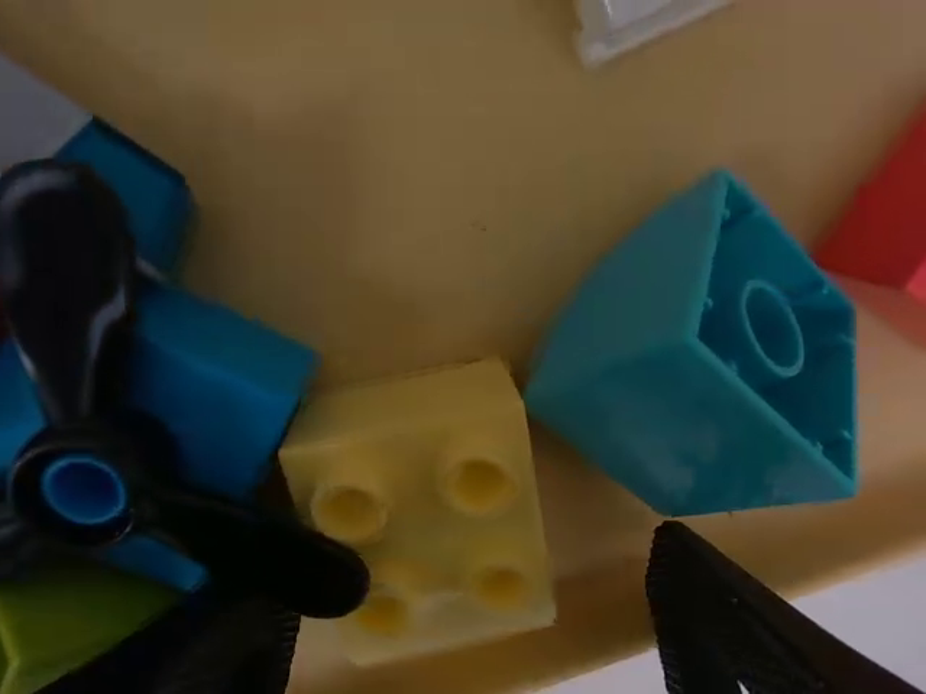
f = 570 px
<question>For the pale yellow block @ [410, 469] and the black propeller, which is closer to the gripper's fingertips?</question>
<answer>the pale yellow block</answer>
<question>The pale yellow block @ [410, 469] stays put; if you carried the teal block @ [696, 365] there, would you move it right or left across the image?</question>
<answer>left</answer>
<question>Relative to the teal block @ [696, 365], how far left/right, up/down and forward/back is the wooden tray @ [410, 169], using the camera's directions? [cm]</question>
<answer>left: 3.3 cm, up: 2.7 cm, forward: 1.8 cm</answer>
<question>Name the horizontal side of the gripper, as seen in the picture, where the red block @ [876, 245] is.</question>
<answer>right</answer>
